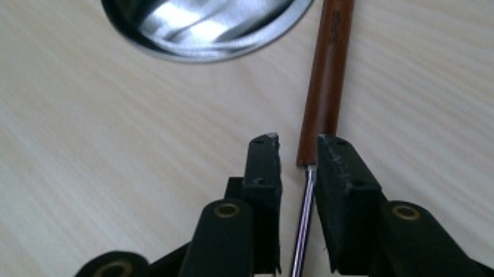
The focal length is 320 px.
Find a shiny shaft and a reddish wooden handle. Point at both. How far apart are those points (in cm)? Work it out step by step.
Shiny shaft: at (305, 229), depth ≈ 15.2 cm
Reddish wooden handle: at (320, 108), depth ≈ 16.2 cm
Difference across the image ≈ 5.9 cm
Depth difference = 16.2 - 15.2 = 1.0 cm
Straight-line distance = √(difference across the image² + depth difference²) = √(5.9² + 1.0²) = 6.0 cm
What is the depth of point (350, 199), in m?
0.073
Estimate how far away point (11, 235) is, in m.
0.166
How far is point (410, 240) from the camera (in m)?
0.061
